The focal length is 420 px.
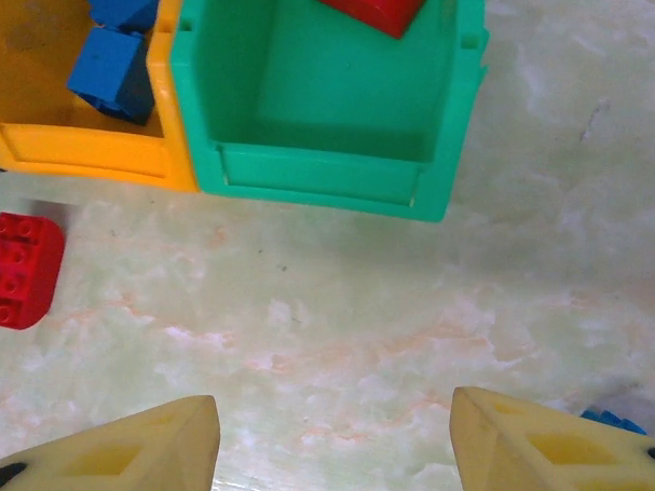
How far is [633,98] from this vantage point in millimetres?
218

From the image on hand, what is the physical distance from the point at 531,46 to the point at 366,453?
9.23 inches

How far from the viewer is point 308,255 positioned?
23.0cm

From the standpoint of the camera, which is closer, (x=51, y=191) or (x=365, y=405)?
(x=365, y=405)

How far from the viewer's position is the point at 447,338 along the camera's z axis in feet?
0.697

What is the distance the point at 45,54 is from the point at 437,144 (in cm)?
22.8

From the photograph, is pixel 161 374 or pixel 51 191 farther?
pixel 51 191

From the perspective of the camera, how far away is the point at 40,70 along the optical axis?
0.237 m

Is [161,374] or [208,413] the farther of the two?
[161,374]

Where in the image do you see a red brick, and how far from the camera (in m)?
(369, 3), 0.226 m

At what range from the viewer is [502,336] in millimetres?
209

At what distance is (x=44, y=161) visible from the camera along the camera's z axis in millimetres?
222

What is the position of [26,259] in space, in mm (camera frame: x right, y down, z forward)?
(-167, 8, 230)

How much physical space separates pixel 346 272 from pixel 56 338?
175 mm

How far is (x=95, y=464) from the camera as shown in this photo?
0.071 metres

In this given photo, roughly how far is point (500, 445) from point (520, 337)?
15.6 centimetres

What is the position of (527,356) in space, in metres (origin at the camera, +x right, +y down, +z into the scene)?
(0.098, 0.055, 0.206)

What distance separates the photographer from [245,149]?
19.4 centimetres
